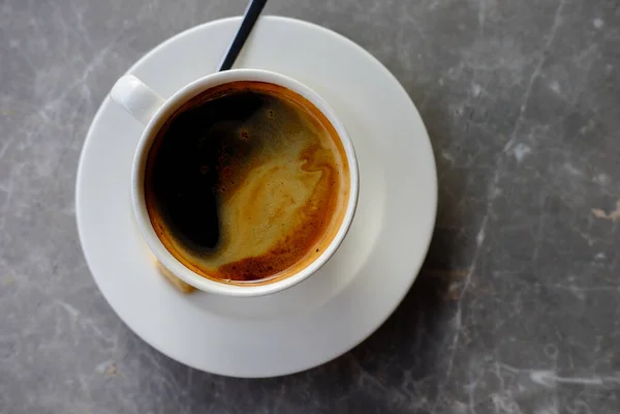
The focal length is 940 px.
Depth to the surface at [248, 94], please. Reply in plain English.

Along the camera's viewing axis, the surface at [248, 94] is 37.9 centimetres out.

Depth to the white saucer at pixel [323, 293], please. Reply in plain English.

Along the camera's viewing axis, the white saucer at pixel [323, 293] is 39.2 centimetres out.

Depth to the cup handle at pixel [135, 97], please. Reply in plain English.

Along the camera's viewing axis, the cup handle at pixel [135, 97] is 35.0 centimetres out.

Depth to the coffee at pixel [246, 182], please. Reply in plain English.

Along the camera's viewing axis, the coffee at pixel [246, 182] is 38.2 centimetres out.

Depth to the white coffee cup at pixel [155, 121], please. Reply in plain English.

Along the camera's viewing axis, the white coffee cup at pixel [155, 121] is 35.8 centimetres out.

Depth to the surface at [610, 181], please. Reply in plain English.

Along the camera's viewing axis, the surface at [610, 181] is 43.5 centimetres out.

